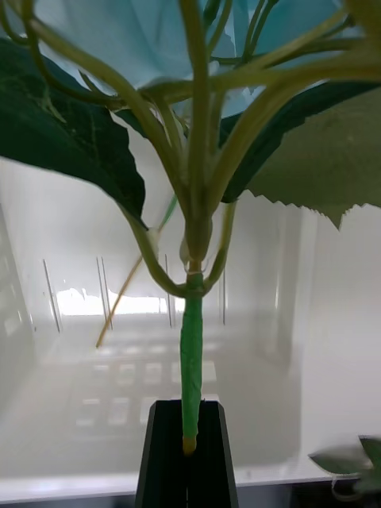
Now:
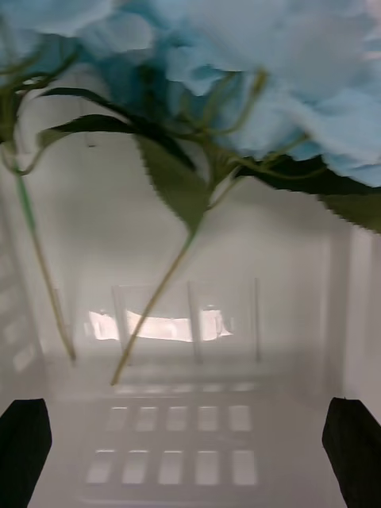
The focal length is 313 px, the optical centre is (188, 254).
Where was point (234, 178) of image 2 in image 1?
moved
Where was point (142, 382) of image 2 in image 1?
[122, 345]
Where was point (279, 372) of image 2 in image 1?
[240, 334]
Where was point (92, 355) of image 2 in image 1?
[76, 320]
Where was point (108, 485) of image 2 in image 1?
[95, 426]
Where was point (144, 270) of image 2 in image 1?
[126, 244]
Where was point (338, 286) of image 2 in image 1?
[291, 259]
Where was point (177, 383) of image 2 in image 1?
[153, 345]
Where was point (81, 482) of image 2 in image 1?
[71, 425]
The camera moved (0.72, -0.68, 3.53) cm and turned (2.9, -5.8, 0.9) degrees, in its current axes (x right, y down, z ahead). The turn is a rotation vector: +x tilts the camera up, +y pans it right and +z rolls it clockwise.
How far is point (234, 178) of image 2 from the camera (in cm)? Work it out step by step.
Match in image 1: it moved, so can't triangulate
Depth by eye ≈ 21.4 cm
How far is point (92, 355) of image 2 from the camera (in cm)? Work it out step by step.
Match in image 1: (76, 320)
Lens distortion: small
Corrected for the turn = (76, 320) rotated by (-2.9, 5.8, -0.9) degrees = (111, 336)
Disparity in x = 111 − 92 = 19 px
Pixels from centre = 111 − 188 = -77 px
Depth = (focal length × move right − pixels from centre × move ahead) ÷ disparity = (313 × 0.72 − (-77) × 3.53) ÷ 19 = (225.36 − (-271.81)) ÷ 19 = 497.17 ÷ 19 = 26.2 cm
